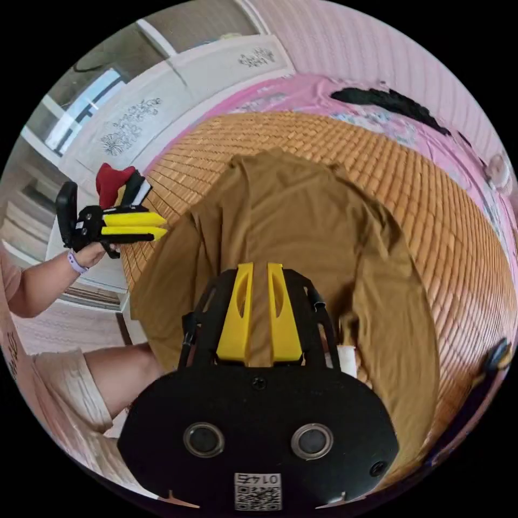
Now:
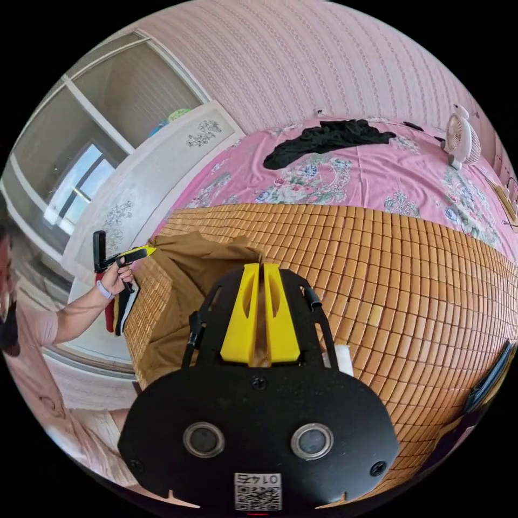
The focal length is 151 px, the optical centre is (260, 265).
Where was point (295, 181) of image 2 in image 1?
[370, 118]
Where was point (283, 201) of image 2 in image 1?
[362, 127]
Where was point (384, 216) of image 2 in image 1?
[448, 177]
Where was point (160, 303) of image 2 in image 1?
[185, 193]
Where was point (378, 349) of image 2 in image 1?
[453, 268]
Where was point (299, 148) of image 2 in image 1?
[371, 97]
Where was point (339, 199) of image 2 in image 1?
[413, 147]
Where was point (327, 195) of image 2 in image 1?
[403, 140]
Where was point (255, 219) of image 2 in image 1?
[333, 129]
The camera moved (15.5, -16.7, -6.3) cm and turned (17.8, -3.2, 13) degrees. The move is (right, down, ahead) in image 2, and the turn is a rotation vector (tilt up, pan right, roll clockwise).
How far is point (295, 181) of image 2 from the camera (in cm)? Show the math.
In image 1: (370, 118)
Lens distortion: too large to triangulate
Depth by eye ≈ 45.2 cm
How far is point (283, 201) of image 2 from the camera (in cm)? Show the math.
In image 1: (362, 127)
Lens distortion: too large to triangulate
Depth by eye ≈ 43.1 cm
